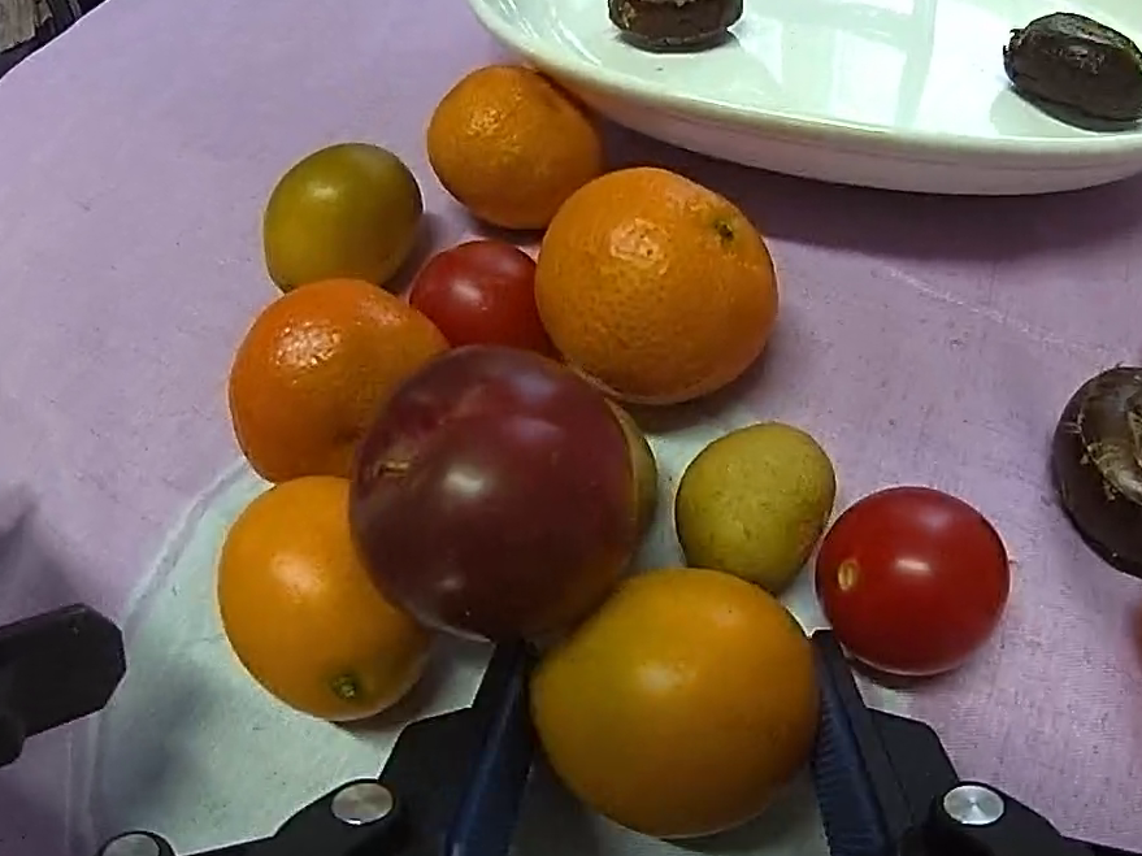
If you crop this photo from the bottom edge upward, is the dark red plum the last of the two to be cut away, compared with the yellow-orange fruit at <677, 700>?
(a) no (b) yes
b
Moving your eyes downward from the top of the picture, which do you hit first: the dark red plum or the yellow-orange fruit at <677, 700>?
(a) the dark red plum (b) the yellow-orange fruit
a
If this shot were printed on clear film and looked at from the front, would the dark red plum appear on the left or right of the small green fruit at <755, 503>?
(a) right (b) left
b
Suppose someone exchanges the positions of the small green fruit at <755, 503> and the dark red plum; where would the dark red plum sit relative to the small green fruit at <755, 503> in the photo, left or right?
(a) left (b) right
b
